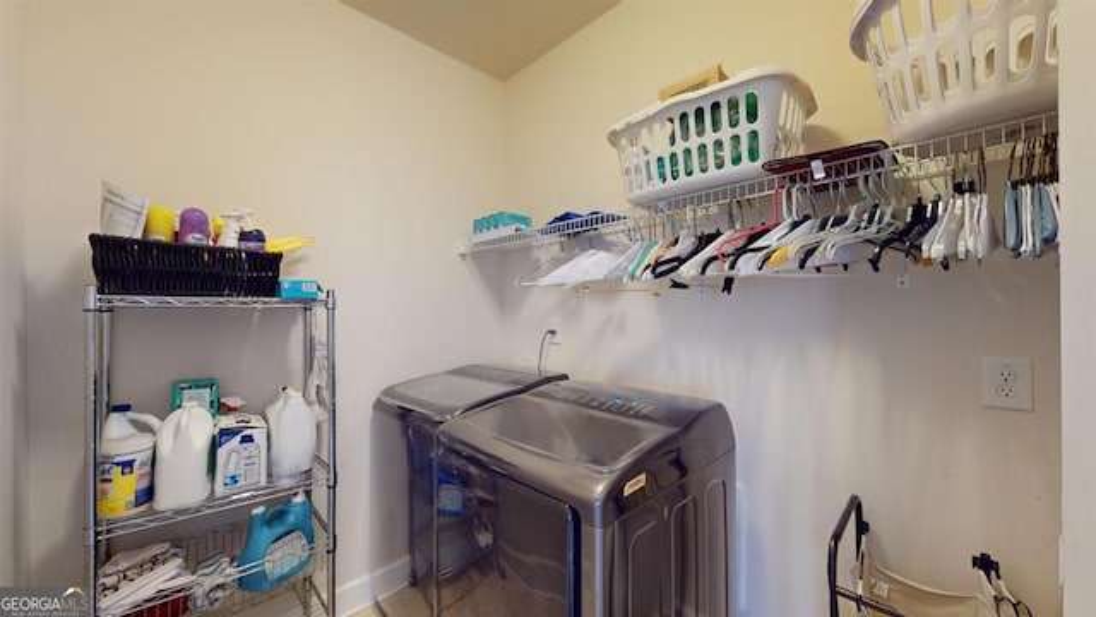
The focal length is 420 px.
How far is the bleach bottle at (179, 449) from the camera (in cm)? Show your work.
Opposite edges: (187, 401), (182, 509)
Physical span ≈ 30.5 cm
Span in the image = √((187 - 182)² + (509 - 401)²) = 108 px
Depth = focal length × physical span / span in the image = 420 × 30.5 / 108 = 118.6 cm
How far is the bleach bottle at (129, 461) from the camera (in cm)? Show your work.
Opposite edges: (127, 403), (114, 518)
Physical span ≈ 31.0 cm
Span in the image = √((127 - 114)² + (518 - 403)²) = 116 px
Depth = focal length × physical span / span in the image = 420 × 31.0 / 116 = 112.2 cm
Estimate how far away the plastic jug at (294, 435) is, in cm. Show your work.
Opposite edges: (285, 386), (294, 483)
Physical span ≈ 32.4 cm
Span in the image = √((294 - 285)² + (483 - 386)²) = 97 px
Depth = focal length × physical span / span in the image = 420 × 32.4 / 97 = 140.3 cm
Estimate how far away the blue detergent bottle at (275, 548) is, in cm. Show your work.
Opposite edges: (302, 493), (242, 589)
Physical span ≈ 38.2 cm
Span in the image = √((302 - 242)² + (589 - 493)²) = 113 px
Depth = focal length × physical span / span in the image = 420 × 38.2 / 113 = 142.0 cm
